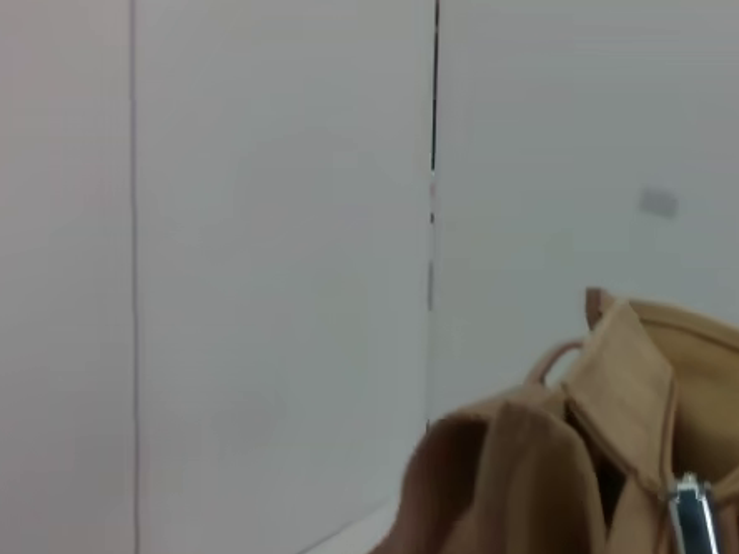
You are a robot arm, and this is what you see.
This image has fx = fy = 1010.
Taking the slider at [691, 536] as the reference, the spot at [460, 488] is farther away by 0.04 metres.
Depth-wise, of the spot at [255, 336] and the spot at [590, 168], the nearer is the spot at [255, 336].
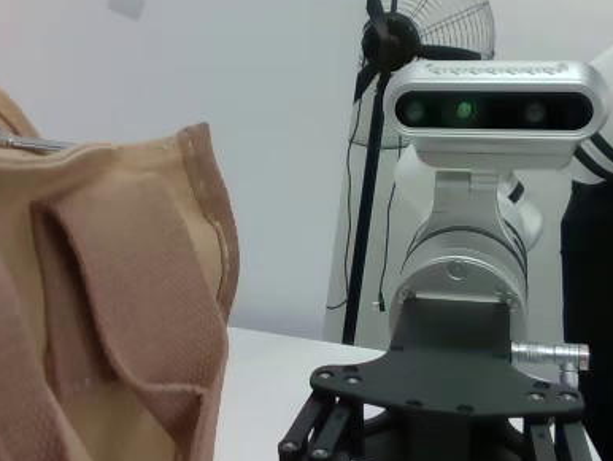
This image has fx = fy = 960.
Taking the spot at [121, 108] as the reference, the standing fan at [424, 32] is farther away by 1.75 metres.
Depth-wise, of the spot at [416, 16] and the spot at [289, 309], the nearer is the spot at [289, 309].
